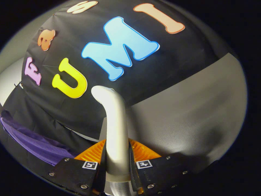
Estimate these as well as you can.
* **depth reading for the garment steamer at <113, 119>:** 124 mm
* **pixel <134, 122> distance from viewpoint:** 232 mm
* **pixel <103, 37> range from camera:** 343 mm
* **pixel <114, 56> distance to camera:** 417 mm
* **pixel <134, 58> z-depth:** 418 mm
* **pixel <171, 66> distance to camera:** 420 mm
